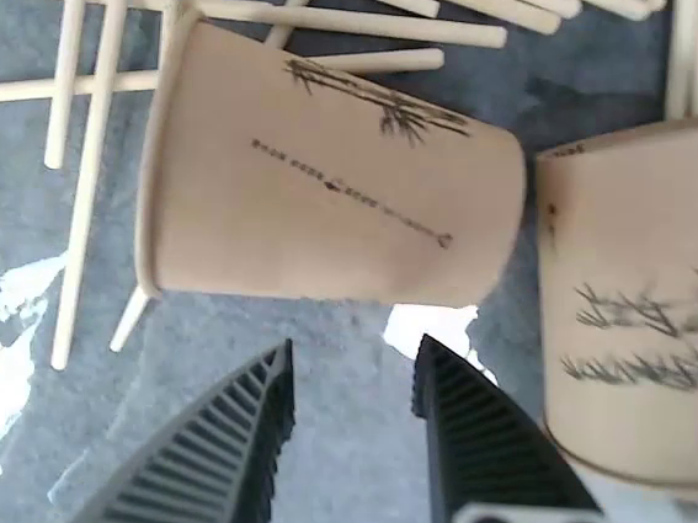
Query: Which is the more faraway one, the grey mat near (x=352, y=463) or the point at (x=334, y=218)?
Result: the grey mat near (x=352, y=463)
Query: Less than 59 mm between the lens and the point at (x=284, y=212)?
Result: nope
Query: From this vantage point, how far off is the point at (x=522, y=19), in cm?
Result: around 16.8 cm
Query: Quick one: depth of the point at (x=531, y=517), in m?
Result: around 0.073 m
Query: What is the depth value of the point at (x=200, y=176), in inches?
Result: around 5.0 in
